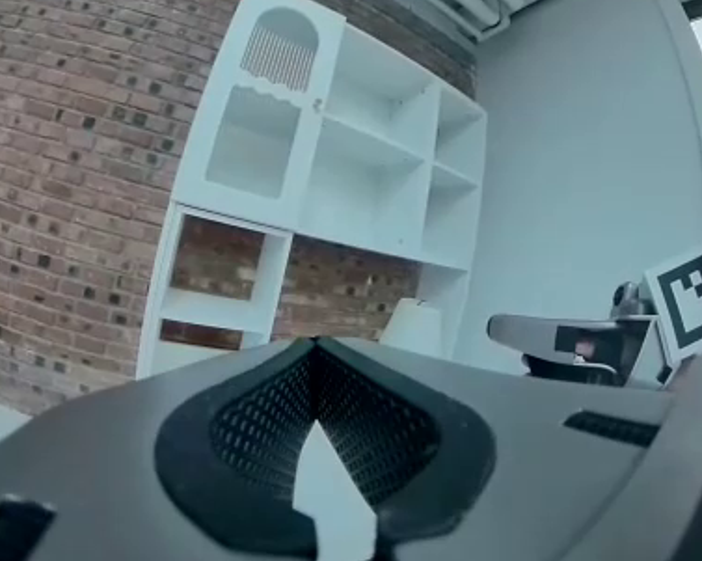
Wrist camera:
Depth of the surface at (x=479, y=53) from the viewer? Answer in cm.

133.8

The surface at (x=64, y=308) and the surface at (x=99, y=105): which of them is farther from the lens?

surface at (x=64, y=308)

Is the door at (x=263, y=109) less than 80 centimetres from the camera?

yes

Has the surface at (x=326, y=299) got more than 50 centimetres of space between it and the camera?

yes

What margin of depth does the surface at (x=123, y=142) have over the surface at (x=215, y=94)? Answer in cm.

13.9

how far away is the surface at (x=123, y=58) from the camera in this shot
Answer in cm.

53.6

